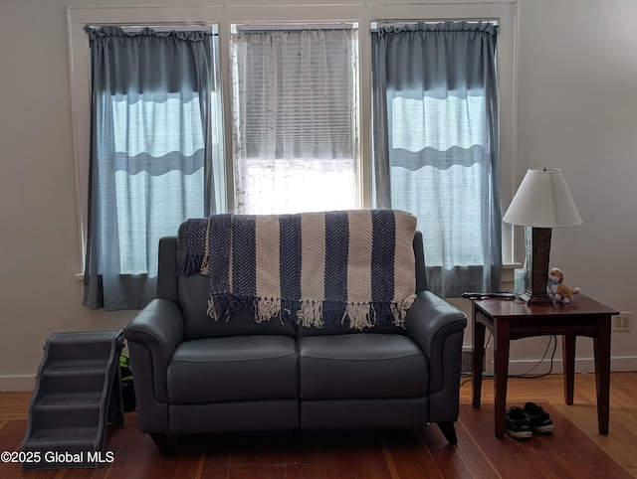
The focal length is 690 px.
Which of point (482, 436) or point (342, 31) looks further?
point (342, 31)

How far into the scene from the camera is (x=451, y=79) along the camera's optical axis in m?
3.80

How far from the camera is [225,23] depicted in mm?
3740

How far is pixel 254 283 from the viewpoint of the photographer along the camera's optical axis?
11.0 feet

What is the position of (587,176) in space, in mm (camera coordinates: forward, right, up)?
(3947, 1551, 364)

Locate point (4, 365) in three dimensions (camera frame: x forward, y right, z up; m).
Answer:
(3.88, -1.78, -0.71)

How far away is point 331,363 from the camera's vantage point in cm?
292

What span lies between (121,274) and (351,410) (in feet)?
5.34

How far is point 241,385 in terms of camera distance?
9.45 ft

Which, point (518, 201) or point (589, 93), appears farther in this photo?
point (589, 93)

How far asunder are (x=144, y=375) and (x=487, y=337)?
6.83 ft

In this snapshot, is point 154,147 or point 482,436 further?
point 154,147

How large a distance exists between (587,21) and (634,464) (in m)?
2.39

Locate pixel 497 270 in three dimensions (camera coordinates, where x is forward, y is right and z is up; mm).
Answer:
(3896, 1016, -178)

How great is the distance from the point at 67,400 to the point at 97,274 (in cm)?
89

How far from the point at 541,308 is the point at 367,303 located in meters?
0.81

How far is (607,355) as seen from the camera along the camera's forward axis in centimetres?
312

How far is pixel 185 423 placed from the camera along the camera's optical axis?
290cm

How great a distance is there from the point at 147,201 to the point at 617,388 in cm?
278

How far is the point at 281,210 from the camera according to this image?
3.84 metres

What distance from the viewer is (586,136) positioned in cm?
393
